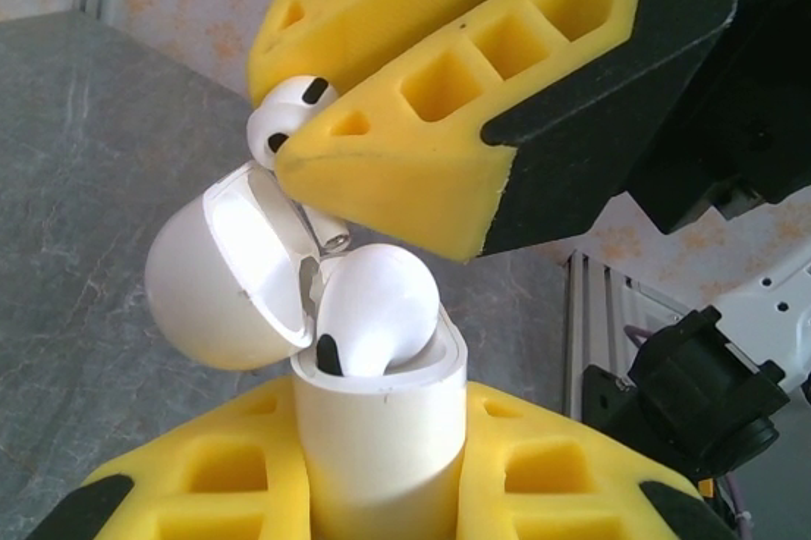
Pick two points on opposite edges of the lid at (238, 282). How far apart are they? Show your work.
Real size: about 1.9 cm
Endpoints: (187, 206), (286, 355)
Size in pixels = sqrt((286 - 187)^2 + (355 - 206)^2) = 179 px
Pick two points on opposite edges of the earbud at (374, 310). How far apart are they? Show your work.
Real size: about 1.5 cm
Endpoints: (318, 310), (437, 310)
Size in pixels = 437 - 318 = 119 px
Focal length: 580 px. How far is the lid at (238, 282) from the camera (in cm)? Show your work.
Depth = focal length * real size / size in pixels = 580 * 1.9 / 179 = 6.2 cm
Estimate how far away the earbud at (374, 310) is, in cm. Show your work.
Depth = focal length * real size / size in pixels = 580 * 1.5 / 119 = 7.3 cm
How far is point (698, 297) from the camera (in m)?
0.70
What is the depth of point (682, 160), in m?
0.12
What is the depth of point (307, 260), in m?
0.08
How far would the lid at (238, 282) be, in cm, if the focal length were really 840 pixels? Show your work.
Depth = focal length * real size / size in pixels = 840 * 1.9 / 179 = 8.9 cm
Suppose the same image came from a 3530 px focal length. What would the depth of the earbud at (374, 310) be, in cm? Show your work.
Depth = focal length * real size / size in pixels = 3530 * 1.5 / 119 = 44.5 cm
